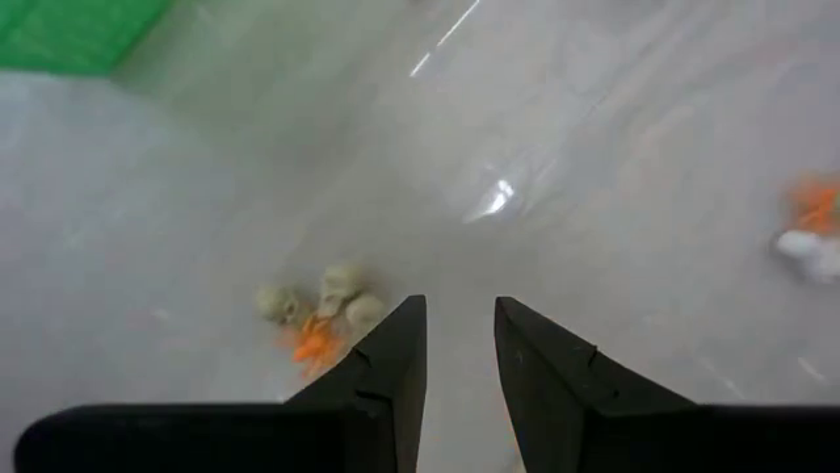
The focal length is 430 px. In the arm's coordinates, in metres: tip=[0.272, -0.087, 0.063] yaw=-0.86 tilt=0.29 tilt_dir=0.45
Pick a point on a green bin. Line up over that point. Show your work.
Green bin: pixel (66, 37)
Going straight down, the gripper lands at: (436, 274)
Error right in the image ≈ -0.127 m
Error up in the image ≈ 0.084 m
Image right, in the arm's axes = (cos(yaw), sin(yaw)) = (cos(-0.86), sin(-0.86)) = (0.652, -0.758)
Image up, in the arm's axes = (-sin(yaw), cos(yaw)) = (0.758, 0.652)
Move = error right × image right + error up × image up = -0.127 × (0.652, -0.758) + 0.084 × (0.758, 0.652) = (-0.019, 0.151) m
New position = tip + move = (0.272, -0.087) + (-0.019, 0.151) = (0.253, 0.064) m
Distance to move = √((-0.019)² + 0.151²) = 0.152 m
Lined up before moving (within 0.02 m)? 0.152 ≥ 0.02, so no
